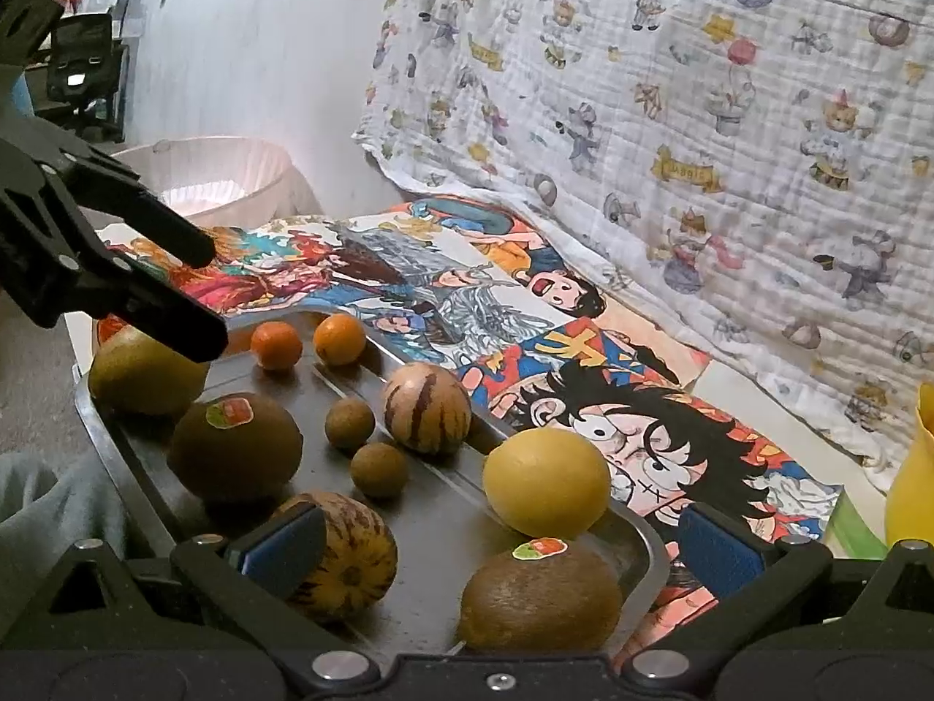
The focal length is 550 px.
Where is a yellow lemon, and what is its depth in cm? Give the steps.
Location: (545, 482)
Opposite edges: (481, 477), (611, 486)
Span in pixels = √((611 - 481)² + (486 - 477)²) = 130 px
Physical span ≈ 6.4 cm
Depth = focal length × physical span / span in pixels = 550 × 6.4 / 130 = 27.1 cm
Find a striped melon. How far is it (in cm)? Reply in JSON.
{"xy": [350, 566], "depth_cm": 18.4}
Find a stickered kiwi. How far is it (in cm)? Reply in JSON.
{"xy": [541, 592], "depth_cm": 19.3}
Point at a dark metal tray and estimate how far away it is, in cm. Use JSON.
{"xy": [101, 427], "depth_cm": 22.6}
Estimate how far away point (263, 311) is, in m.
0.365
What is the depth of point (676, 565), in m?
0.274
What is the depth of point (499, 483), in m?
0.264
